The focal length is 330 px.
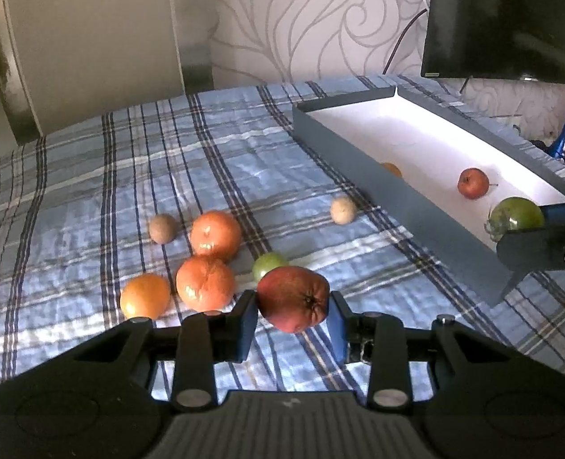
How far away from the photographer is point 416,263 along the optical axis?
244 mm

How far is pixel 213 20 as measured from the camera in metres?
0.511

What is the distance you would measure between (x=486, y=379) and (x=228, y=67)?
647 millimetres

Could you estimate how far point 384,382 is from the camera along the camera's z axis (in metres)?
0.068

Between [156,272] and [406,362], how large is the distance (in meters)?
0.220

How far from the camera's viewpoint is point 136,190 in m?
0.332

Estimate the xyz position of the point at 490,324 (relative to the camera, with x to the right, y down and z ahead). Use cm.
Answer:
(14.5, 6.7, 19.3)

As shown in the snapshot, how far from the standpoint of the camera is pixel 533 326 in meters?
0.184

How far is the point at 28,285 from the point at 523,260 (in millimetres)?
362

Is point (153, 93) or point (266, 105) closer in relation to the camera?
point (266, 105)

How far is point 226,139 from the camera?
1.311ft

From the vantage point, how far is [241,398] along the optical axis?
0.060 metres

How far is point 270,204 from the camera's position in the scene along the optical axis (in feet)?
0.999

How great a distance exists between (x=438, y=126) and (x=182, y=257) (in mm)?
347

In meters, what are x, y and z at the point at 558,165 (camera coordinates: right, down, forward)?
(0.403, -0.092, 0.358)

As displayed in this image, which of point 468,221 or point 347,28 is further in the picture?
point 347,28

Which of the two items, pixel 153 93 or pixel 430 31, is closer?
pixel 153 93

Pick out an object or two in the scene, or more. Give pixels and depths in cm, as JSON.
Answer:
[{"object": "red fruit", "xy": [294, 305], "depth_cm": 13.8}, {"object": "bed", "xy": [71, 209], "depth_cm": 31.4}]
